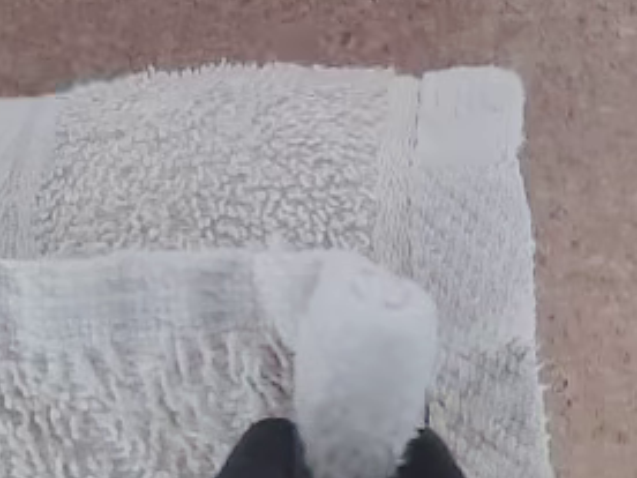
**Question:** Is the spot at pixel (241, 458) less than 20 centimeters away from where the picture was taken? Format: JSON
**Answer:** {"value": true}

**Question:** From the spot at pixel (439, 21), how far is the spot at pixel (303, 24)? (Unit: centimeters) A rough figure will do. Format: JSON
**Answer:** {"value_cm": 2}

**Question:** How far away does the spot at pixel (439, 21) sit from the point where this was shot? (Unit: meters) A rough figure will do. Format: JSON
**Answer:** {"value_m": 0.20}

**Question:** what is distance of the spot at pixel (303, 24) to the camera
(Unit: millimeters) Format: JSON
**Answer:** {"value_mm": 206}

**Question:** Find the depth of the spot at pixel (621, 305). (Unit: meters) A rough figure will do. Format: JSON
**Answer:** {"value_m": 0.20}

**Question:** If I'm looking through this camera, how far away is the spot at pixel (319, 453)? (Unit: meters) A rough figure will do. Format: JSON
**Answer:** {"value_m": 0.09}

